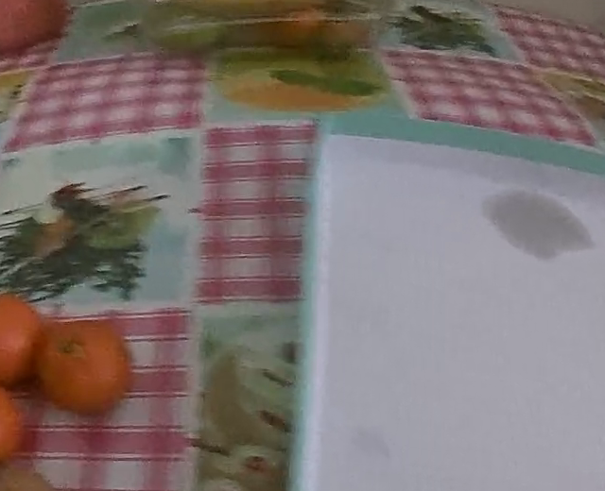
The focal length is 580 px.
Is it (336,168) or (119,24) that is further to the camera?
(119,24)

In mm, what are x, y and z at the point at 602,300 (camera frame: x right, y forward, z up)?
(148, 260, -17)

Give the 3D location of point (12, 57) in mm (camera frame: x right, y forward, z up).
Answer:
(-231, 437, 176)

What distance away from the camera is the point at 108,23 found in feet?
1.540

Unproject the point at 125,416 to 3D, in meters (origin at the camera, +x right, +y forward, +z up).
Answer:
(-0.068, 0.208, -0.065)

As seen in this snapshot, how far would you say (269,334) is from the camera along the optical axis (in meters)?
0.238

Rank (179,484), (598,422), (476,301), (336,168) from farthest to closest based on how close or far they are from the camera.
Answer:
(336,168) → (476,301) → (598,422) → (179,484)

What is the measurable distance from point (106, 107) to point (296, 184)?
141 millimetres

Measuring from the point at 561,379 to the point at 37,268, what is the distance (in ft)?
0.806

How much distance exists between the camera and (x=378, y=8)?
1.254 feet

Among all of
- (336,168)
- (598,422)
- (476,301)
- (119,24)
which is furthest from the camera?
(119,24)

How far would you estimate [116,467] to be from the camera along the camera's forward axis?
7.60 inches

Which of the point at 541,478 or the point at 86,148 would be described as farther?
the point at 86,148

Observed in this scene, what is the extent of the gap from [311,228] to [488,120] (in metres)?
0.178

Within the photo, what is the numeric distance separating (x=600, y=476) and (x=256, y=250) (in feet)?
0.591

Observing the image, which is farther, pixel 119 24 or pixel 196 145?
pixel 119 24

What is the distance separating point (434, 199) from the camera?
297 millimetres

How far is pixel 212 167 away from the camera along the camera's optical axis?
0.311 m

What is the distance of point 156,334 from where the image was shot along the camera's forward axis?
9.26 inches

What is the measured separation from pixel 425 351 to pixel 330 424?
0.053 meters

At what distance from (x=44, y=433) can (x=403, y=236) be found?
0.183m

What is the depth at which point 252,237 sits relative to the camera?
27.7 centimetres

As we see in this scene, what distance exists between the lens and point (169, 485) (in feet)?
0.622
